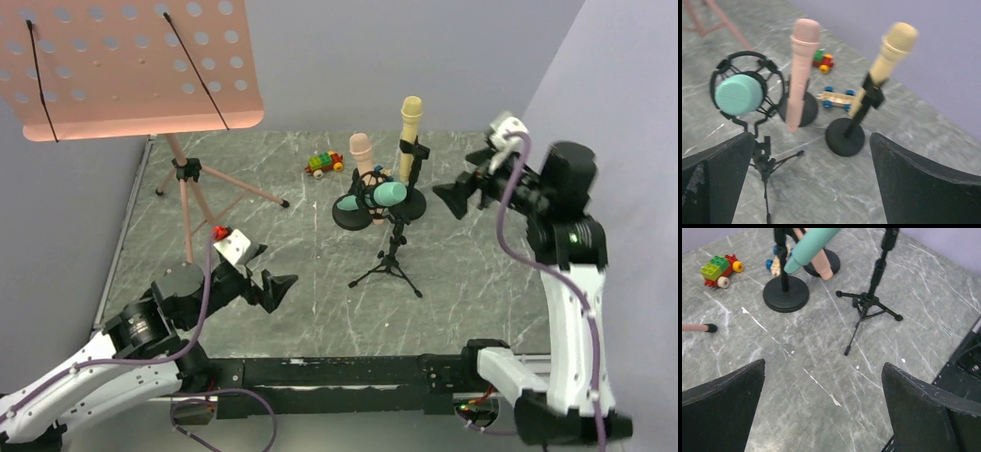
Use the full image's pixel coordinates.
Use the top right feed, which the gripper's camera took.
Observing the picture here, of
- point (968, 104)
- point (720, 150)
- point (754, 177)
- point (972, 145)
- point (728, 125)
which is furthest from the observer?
point (972, 145)

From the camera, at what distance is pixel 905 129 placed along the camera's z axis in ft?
2.008

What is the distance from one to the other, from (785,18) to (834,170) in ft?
1.867

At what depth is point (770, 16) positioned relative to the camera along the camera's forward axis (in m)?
0.729

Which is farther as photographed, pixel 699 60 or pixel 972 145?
pixel 972 145

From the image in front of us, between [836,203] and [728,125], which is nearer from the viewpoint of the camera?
[836,203]

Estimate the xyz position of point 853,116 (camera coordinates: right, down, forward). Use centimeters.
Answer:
(4.9, 0.9, 47.0)

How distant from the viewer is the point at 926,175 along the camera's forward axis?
2.92 inches

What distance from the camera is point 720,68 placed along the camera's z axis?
0.255 m

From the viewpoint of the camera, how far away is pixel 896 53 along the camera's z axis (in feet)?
1.110

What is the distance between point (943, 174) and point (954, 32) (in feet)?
1.750

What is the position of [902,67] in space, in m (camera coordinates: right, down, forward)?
(0.223, -0.142, 0.657)

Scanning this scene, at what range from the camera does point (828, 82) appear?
0.639 metres

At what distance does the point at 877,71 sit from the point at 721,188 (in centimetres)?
33.7

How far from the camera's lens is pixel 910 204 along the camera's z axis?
0.086m

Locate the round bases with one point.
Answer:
[842,138]

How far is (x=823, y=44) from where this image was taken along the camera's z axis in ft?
2.336

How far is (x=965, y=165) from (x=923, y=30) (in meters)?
0.393
